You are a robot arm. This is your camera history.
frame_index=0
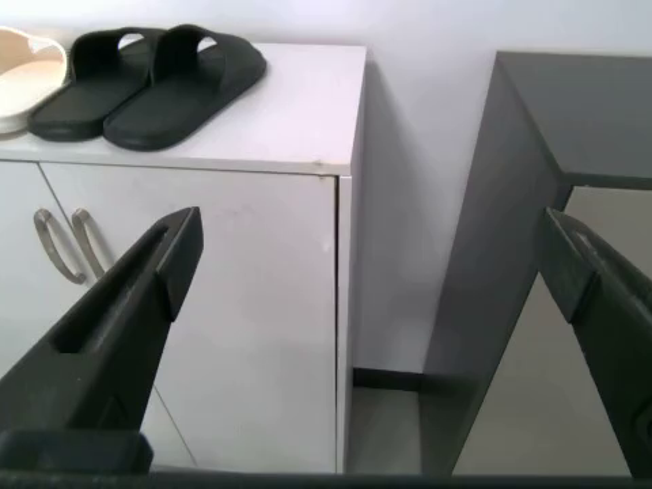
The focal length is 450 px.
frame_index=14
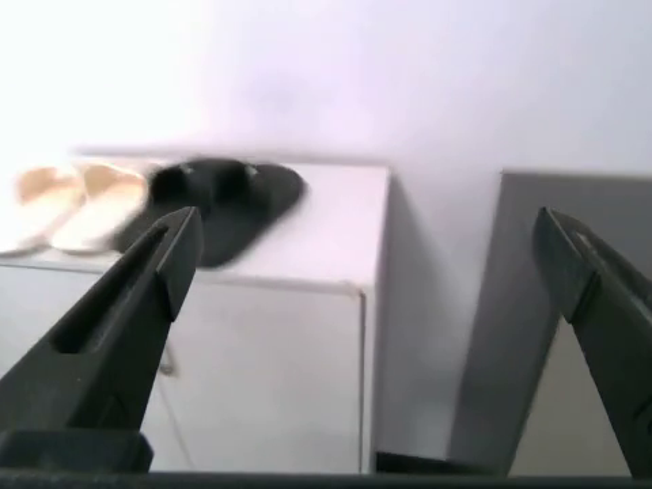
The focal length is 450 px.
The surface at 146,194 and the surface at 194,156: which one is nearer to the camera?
The surface at 146,194
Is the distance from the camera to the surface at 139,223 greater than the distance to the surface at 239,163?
No
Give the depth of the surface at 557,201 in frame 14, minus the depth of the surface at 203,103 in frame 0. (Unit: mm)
125mm
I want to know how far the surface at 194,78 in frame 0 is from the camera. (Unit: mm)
456mm
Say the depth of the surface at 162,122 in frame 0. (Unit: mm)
402mm
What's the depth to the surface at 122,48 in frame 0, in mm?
498mm
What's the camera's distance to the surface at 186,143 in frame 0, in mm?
408mm
